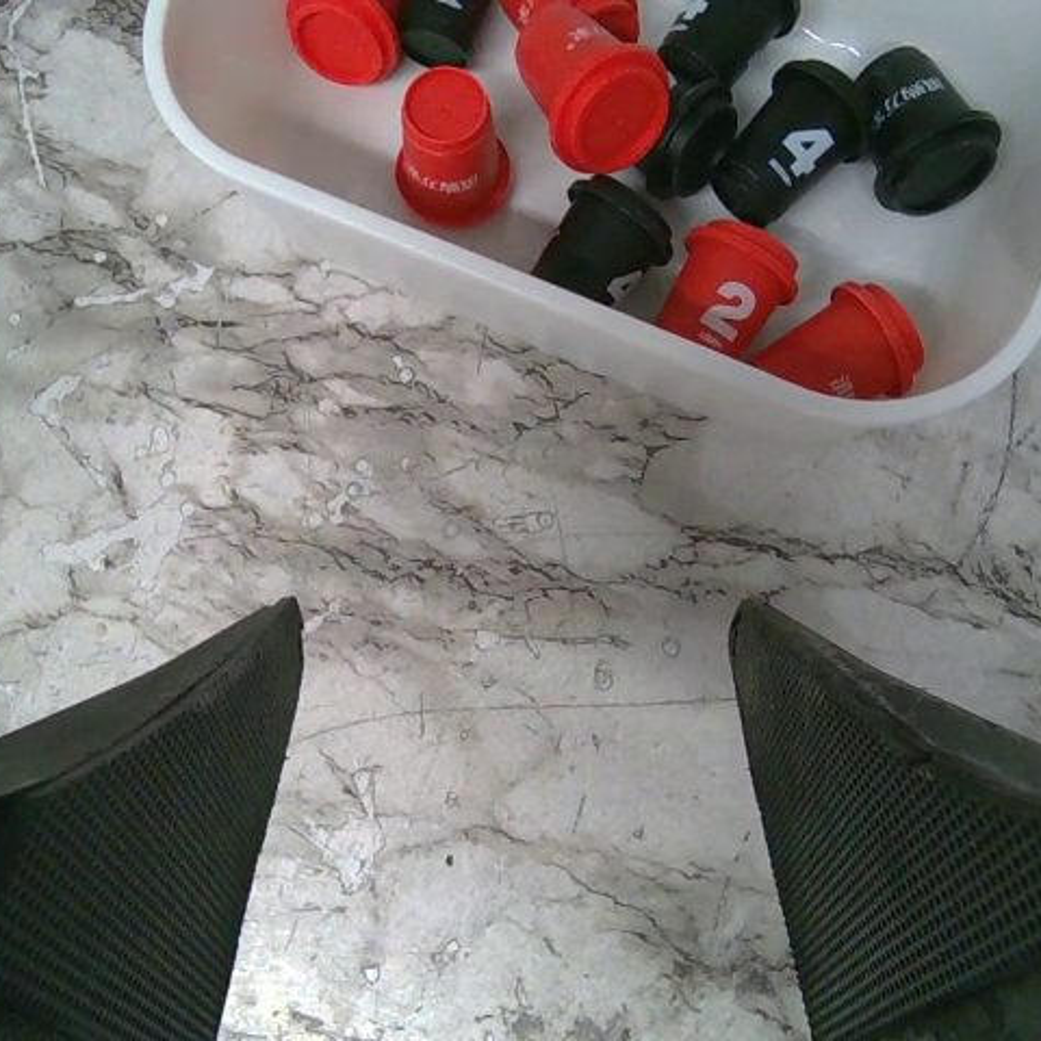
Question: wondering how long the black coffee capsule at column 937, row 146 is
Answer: 1.8 inches

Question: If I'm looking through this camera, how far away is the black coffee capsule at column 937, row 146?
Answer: 9.5 inches

